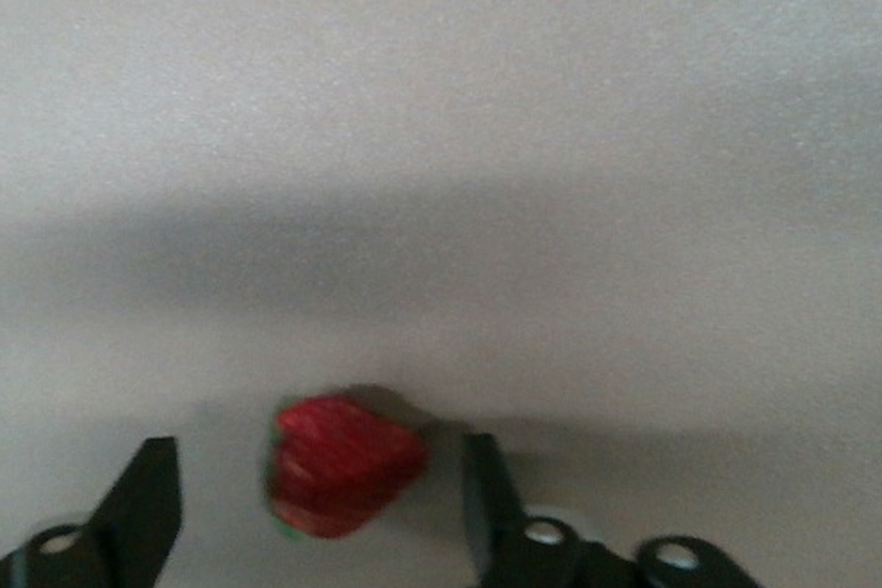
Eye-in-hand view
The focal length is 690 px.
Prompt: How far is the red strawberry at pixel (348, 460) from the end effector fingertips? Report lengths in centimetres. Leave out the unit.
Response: 1.2

